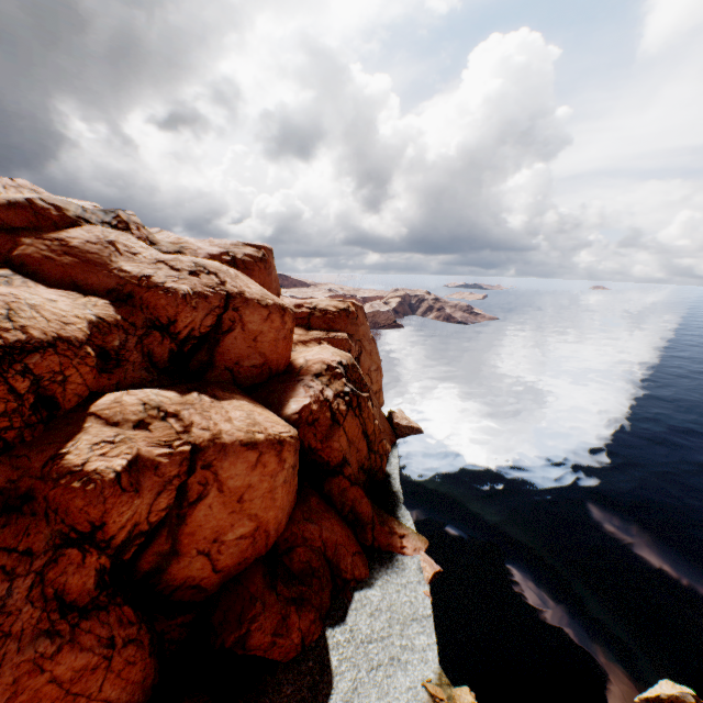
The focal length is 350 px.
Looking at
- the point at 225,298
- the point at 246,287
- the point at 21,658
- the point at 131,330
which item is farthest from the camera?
the point at 246,287

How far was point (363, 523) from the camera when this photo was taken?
32.8 meters

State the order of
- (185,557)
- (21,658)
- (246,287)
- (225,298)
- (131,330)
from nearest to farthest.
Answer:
(21,658)
(185,557)
(131,330)
(225,298)
(246,287)

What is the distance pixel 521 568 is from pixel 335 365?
25.9m

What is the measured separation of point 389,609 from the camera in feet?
88.5

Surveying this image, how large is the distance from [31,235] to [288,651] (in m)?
35.5

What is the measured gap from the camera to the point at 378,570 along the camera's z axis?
2980 cm

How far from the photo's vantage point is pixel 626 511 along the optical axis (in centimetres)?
3922

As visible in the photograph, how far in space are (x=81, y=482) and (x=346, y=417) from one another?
22.2 metres

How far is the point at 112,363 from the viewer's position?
25.6 meters

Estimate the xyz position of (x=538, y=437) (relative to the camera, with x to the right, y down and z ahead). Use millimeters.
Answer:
(29288, 13485, 54969)

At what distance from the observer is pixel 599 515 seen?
38.5m

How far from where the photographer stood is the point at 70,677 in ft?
54.1

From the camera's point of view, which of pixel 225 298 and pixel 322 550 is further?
pixel 225 298

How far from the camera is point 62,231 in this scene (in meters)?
29.2

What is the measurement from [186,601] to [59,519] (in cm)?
1064

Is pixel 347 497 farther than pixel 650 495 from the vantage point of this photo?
No

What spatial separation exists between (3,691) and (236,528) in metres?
12.0

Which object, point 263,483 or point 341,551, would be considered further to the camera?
point 341,551

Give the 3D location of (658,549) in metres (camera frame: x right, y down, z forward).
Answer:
(29.81, 19.25, 34.12)

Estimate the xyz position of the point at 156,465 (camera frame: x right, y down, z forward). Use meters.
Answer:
(-11.50, 6.71, 20.73)

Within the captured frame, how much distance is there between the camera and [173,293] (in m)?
29.1

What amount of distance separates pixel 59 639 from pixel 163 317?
67.5 ft
